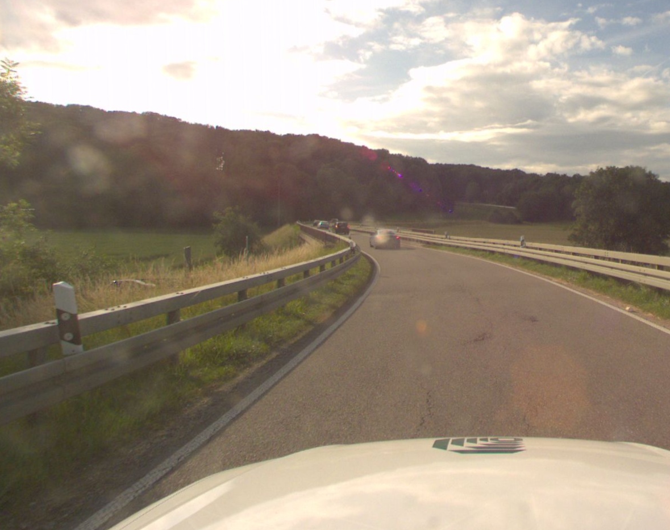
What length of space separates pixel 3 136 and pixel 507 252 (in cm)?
1762

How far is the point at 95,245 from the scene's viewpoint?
13.8m

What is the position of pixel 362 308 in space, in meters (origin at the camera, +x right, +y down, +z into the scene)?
(0.70, 0.89, 11.74)

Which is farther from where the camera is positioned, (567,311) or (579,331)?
(567,311)

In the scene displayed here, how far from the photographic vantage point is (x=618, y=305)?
31.9 feet

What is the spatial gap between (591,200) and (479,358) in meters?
49.5

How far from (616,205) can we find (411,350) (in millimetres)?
50812

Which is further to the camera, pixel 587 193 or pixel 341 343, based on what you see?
pixel 587 193

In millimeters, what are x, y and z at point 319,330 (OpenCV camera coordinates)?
(-141, 1051, 9519)

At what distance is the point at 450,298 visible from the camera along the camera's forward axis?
1214cm

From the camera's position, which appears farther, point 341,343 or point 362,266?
point 362,266

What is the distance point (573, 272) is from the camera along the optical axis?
14.3 m

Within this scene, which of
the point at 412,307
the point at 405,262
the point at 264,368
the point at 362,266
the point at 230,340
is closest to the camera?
the point at 264,368

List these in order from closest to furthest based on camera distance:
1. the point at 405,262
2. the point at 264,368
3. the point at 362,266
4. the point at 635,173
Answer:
the point at 264,368, the point at 362,266, the point at 405,262, the point at 635,173

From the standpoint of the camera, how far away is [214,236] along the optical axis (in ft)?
277

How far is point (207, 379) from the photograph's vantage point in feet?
21.4

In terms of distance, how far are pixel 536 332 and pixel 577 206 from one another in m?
48.8

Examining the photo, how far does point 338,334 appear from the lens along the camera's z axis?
887cm

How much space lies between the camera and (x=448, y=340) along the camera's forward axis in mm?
7635

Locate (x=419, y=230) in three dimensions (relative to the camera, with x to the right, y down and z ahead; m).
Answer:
(8.05, -3.04, 49.86)

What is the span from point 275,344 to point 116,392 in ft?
9.11

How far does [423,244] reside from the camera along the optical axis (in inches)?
1715

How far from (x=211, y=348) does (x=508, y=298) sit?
21.3 ft
